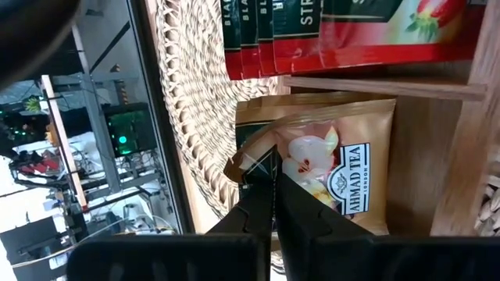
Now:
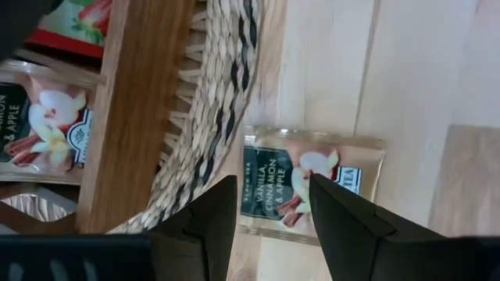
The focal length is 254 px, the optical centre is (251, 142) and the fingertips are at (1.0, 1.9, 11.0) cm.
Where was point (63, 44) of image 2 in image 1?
[393, 56]
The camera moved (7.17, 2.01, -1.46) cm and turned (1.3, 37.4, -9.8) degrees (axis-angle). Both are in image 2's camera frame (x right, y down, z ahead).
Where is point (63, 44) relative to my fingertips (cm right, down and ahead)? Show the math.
In image 1: (393, 56)
Lens distortion: small
Corrected for the turn = (393, 56) rotated by (-1.3, -37.4, 9.8) degrees = (225, 82)
Parallax in x = 225 - 63 = 162 px
Pixels from centre = 225 - 251 = -26 px
Depth = (focal length · move right - pixels from centre · move ahead) / parallax = (254 · 7.17 - (-26) · (-1.46)) / 162 = (1821.18 - 37.96) / 162 = 1783.22 / 162 = 11.0 cm
Right of the camera = (x - centre x) · depth / focal length = (63 - 251) · 11.0 / 254 = -8.1 cm
Down from the camera = (y - centre y) · depth / focal length = (44 - 142) · 11.0 / 254 = -4.2 cm
From the fingertips = (right, down, depth) - fingertips = (-8.1, -4.2, 11.0) - (1.0, 1.9, 11.0) = (-9.1, -6.1, 0.0) cm
Is that point where the fingertips would close? no
